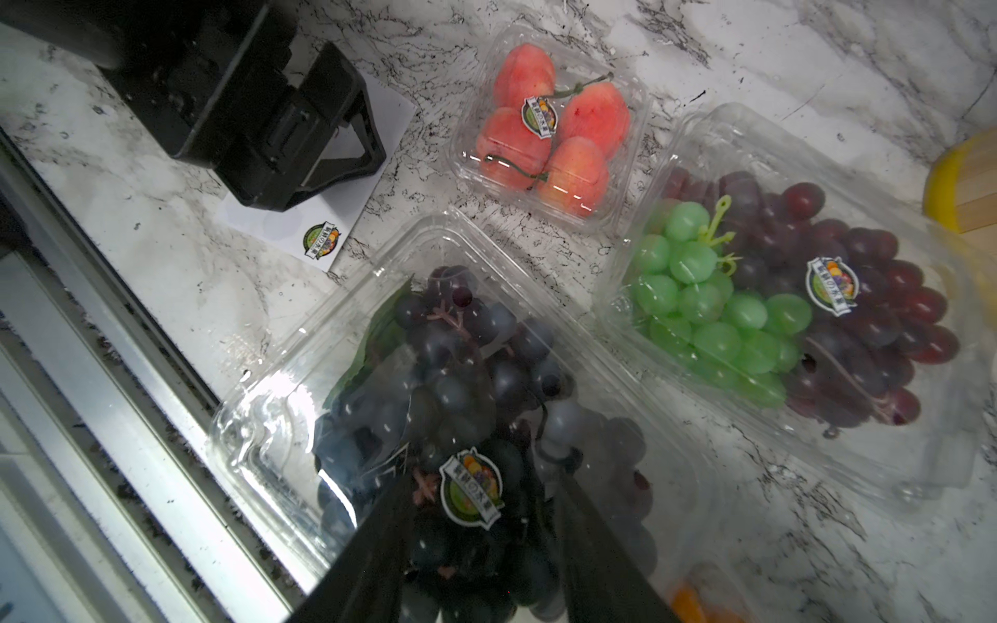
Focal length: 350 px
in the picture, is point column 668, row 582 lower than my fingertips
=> yes
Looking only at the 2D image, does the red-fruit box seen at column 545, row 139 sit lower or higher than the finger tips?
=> higher
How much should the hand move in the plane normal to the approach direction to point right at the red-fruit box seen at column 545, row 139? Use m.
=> 0.032 meters right, 0.077 meters up
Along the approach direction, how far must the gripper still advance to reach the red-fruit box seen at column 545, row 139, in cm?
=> 15.7 centimeters
